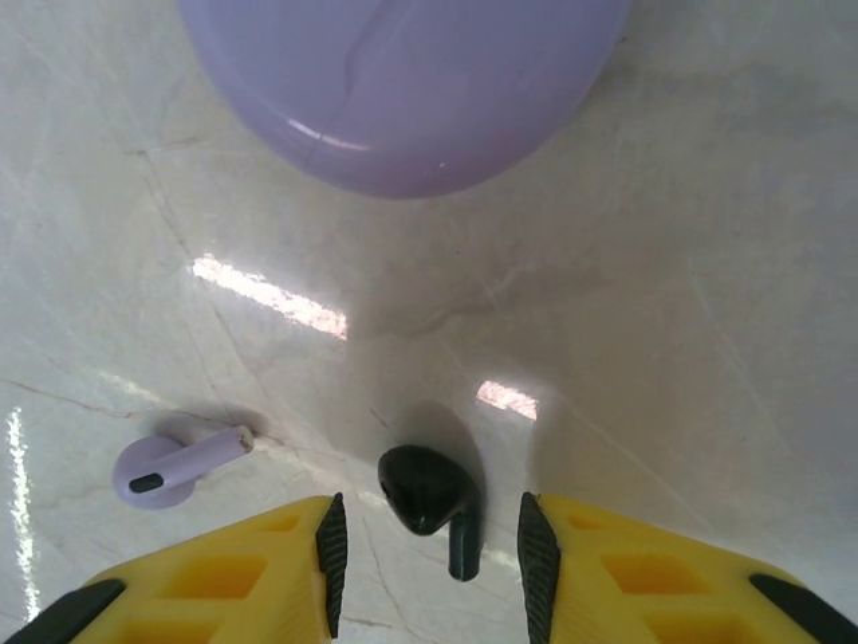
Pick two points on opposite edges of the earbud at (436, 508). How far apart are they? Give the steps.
Actual size ≈ 1.4 cm
Edge pixels: (412, 532), (470, 477)
Apparent size = √((470 - 412)² + (532 - 477)²) = 80 px
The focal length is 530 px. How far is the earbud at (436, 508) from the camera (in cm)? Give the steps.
Distance = focal length · actual size / apparent size = 530 · 1.4 / 80 = 9.3 cm
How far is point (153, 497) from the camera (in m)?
0.105
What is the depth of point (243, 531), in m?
0.075
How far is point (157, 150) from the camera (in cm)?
8.4
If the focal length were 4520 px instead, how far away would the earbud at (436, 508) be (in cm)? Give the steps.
Distance = focal length · actual size / apparent size = 4520 · 1.4 / 80 = 79.1 cm
